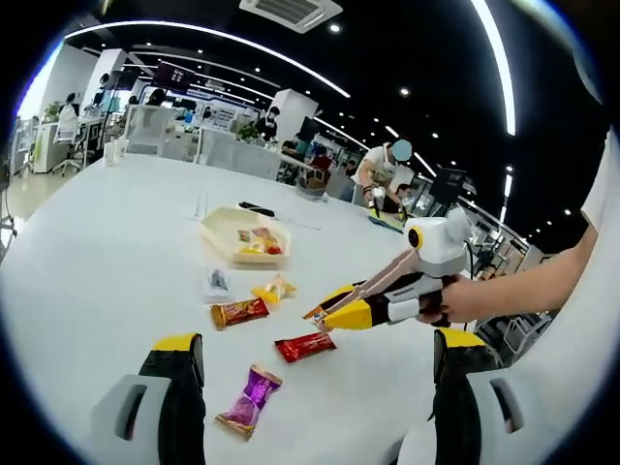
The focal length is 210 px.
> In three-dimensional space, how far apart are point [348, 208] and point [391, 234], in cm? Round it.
That's roughly 33 cm.
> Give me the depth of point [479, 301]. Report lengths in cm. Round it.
Point [479, 301] sits about 19 cm away.
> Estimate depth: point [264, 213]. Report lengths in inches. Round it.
About 24 in.
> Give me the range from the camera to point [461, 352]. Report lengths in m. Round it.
Estimated at 0.07 m.
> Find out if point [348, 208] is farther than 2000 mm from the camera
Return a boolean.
False
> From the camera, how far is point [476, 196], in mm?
I'd say 5001 mm.
